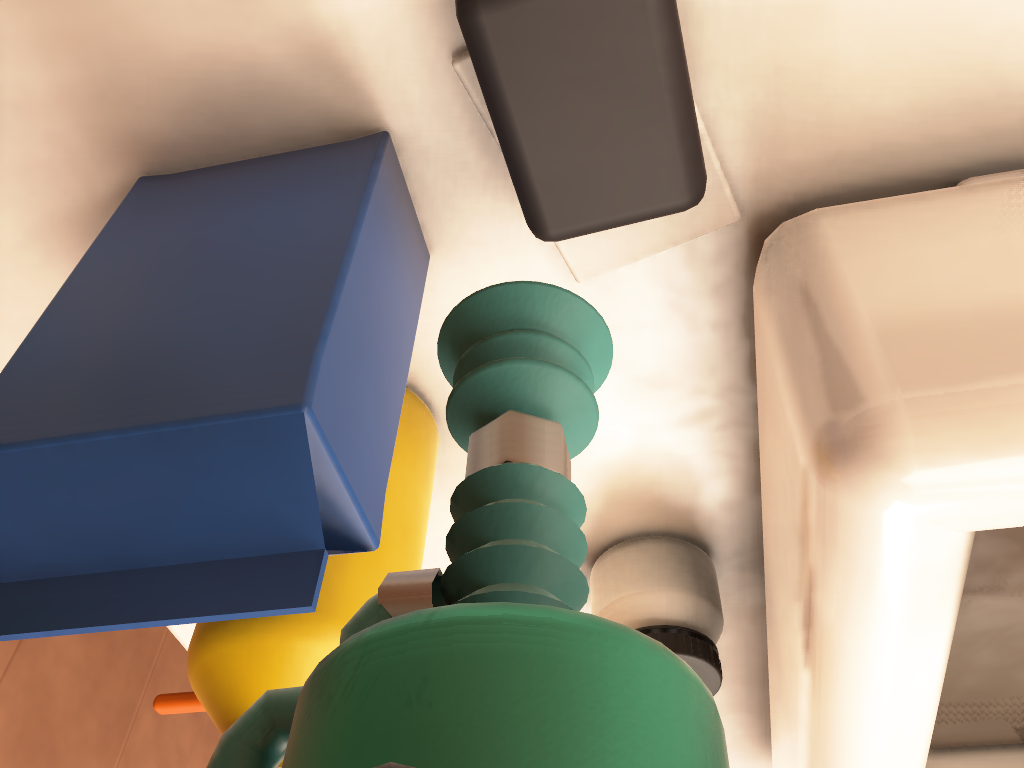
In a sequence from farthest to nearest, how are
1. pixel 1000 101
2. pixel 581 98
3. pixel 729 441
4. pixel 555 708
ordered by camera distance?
pixel 729 441 → pixel 1000 101 → pixel 581 98 → pixel 555 708

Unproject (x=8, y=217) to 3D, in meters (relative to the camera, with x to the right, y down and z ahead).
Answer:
(-0.175, -0.058, 0.305)

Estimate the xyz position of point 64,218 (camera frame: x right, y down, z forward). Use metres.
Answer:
(-0.155, -0.057, 0.304)

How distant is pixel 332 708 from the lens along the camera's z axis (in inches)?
2.75

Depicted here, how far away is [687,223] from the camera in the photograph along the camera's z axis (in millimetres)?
292

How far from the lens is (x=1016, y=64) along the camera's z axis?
25.6 cm

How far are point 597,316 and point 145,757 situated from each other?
5.296 ft

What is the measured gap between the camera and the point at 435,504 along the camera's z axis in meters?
0.400

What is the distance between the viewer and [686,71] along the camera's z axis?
23.3 cm

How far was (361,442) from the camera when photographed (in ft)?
0.697

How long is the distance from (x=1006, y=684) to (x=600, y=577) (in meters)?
0.232

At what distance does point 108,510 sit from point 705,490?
0.856 ft

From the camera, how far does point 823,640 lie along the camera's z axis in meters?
0.264

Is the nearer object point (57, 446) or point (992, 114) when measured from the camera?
point (57, 446)

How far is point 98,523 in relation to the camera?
0.192 metres

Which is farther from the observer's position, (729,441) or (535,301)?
(729,441)

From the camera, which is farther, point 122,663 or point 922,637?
point 122,663

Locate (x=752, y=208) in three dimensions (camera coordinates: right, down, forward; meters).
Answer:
(0.080, -0.058, 0.291)

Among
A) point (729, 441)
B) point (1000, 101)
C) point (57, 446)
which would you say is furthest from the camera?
point (729, 441)

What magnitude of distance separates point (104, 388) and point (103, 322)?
0.097 feet

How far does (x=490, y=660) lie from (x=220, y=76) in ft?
0.811

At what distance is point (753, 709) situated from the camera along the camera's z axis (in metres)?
0.513
